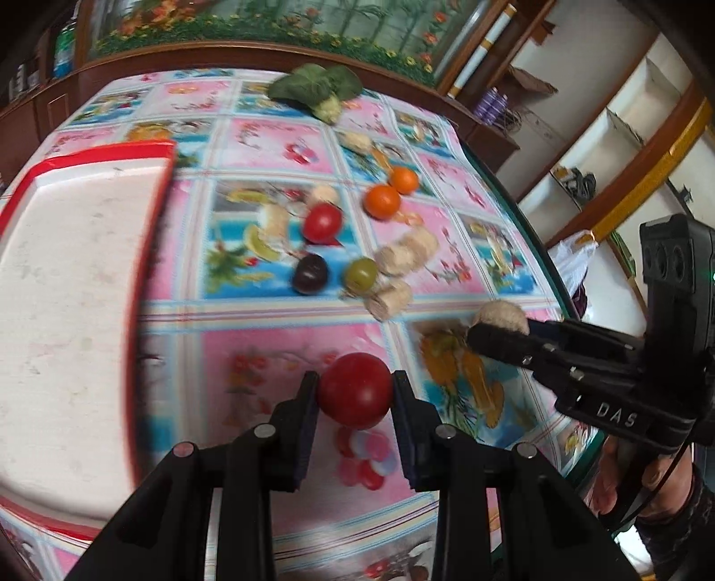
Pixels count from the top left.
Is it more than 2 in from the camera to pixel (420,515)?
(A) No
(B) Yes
(B)
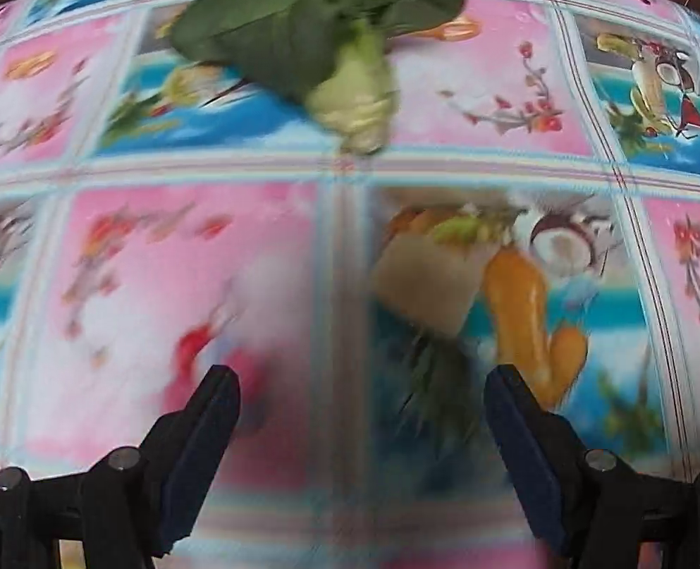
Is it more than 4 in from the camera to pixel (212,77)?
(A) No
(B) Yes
(B)
